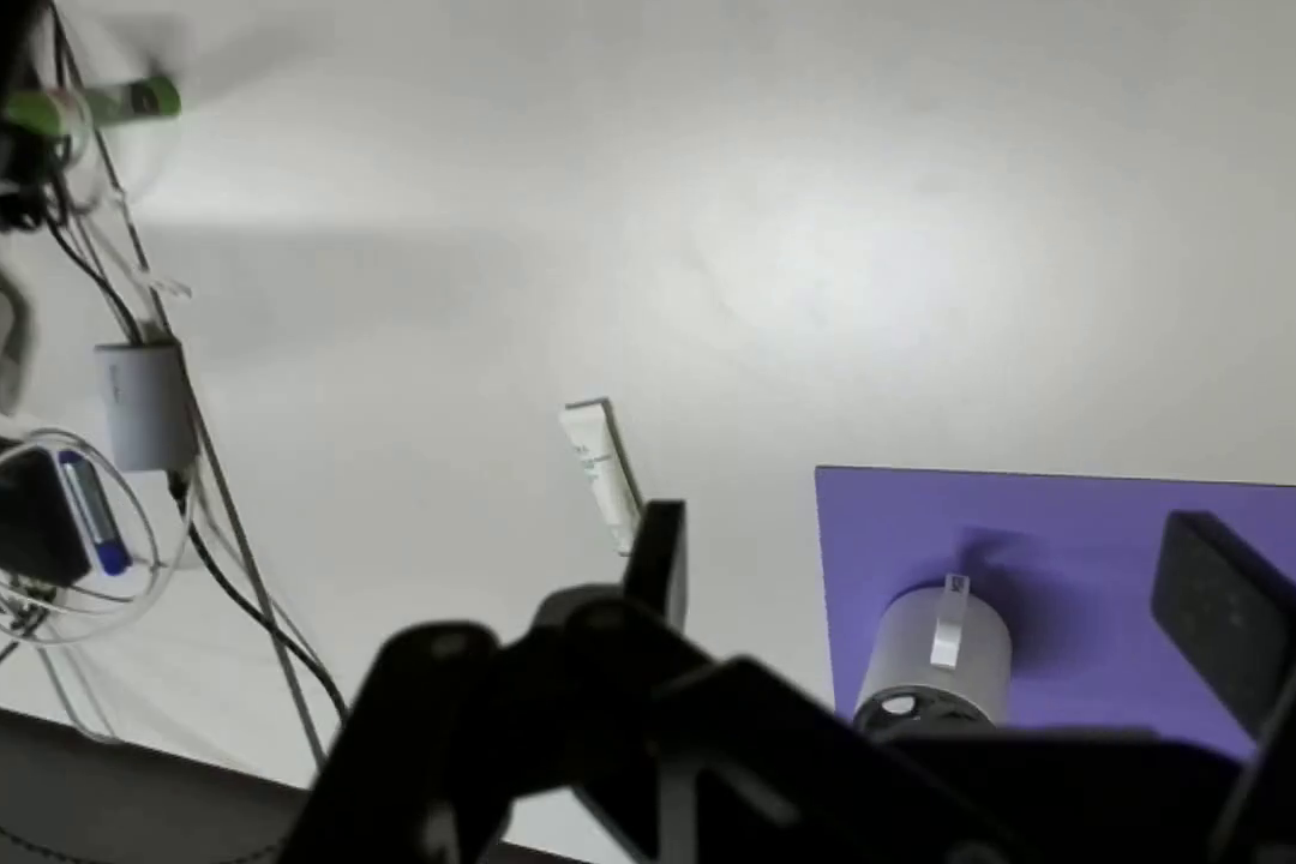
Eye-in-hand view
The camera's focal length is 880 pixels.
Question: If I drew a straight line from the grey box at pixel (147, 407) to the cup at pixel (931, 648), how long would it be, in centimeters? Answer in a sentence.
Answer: The estimated distance from the cup at pixel (931, 648) to the grey box at pixel (147, 407) is 57.1 centimeters.

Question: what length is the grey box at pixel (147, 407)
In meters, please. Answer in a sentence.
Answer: The longest visible dimension of the grey box at pixel (147, 407) is 0.092 meters.

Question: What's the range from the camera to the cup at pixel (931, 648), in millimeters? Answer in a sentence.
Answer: The cup at pixel (931, 648) has a depth from the camera of 499 millimeters.

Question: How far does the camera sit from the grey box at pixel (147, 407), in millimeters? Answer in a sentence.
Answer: The grey box at pixel (147, 407) appears at a camera distance of 632 millimeters.

